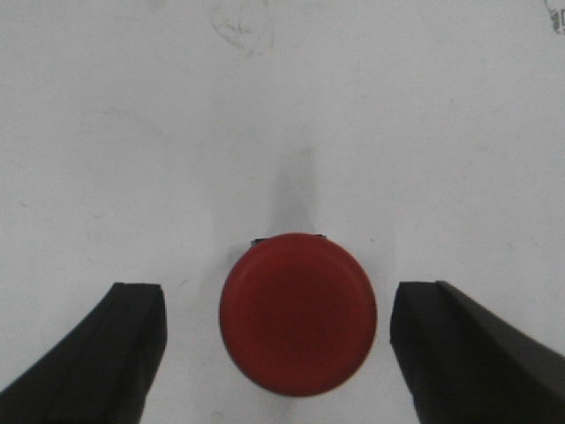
Let's figure out how wide the red button is. I need it in centimeters. Leave out the unit. -> 4.1
Give the depth of the red button relative to the camera. I need it in centimeters. Leave out the unit. -> 11.2
